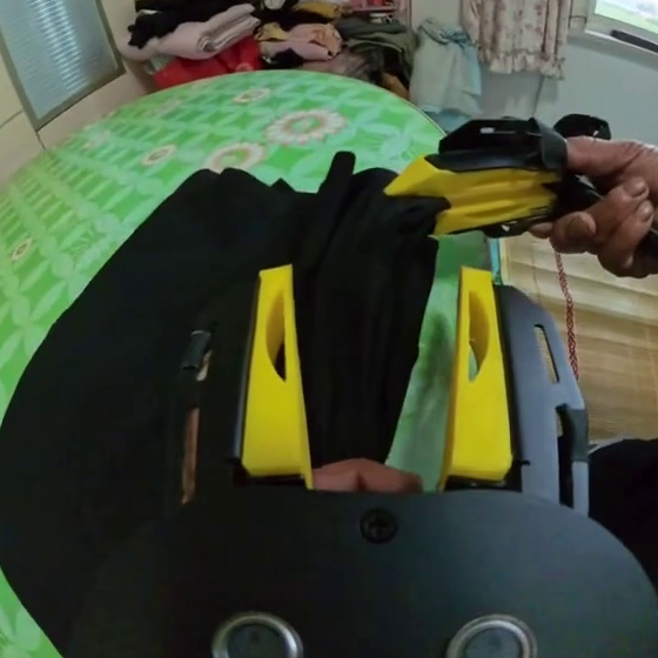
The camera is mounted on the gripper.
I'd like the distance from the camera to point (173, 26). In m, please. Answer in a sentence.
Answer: Point (173, 26) lies at roughly 0.806 meters from the camera.
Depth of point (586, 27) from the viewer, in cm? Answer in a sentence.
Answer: The distance between the lens and point (586, 27) is 92.3 centimeters.
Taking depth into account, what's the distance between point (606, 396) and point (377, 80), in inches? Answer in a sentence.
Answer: As the crow flies, point (606, 396) to point (377, 80) is 66.0 inches.
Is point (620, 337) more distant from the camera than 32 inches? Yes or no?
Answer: No.
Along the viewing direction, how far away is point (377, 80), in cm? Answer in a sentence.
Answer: The camera sees point (377, 80) at a depth of 134.8 centimeters.
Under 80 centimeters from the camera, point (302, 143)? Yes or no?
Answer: Yes.
